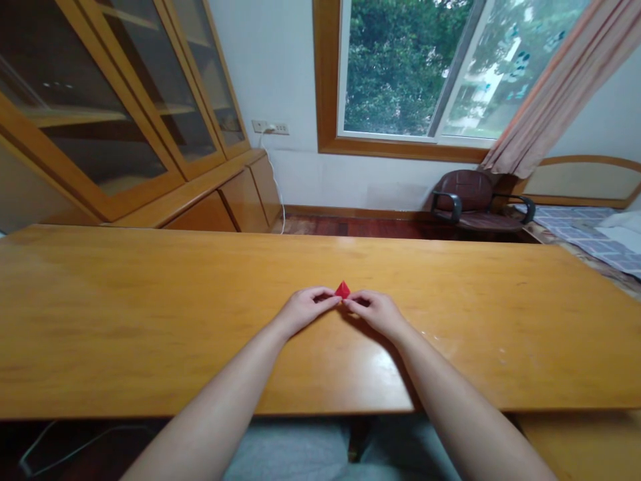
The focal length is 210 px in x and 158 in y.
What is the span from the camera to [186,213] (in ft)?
2.921

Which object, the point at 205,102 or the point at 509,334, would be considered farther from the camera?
the point at 205,102

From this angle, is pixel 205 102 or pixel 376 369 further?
pixel 205 102

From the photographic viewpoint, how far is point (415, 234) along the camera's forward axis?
1.801m

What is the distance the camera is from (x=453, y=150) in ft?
4.680

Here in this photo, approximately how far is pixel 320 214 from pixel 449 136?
4.337 feet

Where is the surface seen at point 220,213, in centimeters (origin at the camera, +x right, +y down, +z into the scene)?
(-46.9, -17.2, 110.2)

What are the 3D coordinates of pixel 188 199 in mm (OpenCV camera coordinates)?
(-507, -217, 916)

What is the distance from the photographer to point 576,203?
1428mm

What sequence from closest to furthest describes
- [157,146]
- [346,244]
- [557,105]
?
1. [346,244]
2. [157,146]
3. [557,105]

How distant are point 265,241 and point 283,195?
4.525ft

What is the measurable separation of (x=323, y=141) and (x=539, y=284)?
1599 millimetres

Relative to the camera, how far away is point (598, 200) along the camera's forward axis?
1373 millimetres

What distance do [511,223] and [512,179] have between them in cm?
49.8

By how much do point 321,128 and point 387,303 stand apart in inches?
62.96

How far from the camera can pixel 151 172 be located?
3.121ft

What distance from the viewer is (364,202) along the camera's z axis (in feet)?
6.148

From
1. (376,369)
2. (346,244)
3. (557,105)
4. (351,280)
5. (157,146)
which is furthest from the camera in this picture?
(557,105)

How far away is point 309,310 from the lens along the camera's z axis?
1.229 ft

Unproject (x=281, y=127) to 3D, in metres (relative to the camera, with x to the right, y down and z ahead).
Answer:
(-0.252, -1.028, 1.489)

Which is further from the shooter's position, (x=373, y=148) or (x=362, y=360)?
(x=373, y=148)

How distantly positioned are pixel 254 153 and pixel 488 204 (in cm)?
183.4

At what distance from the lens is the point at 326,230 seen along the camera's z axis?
1.890 m
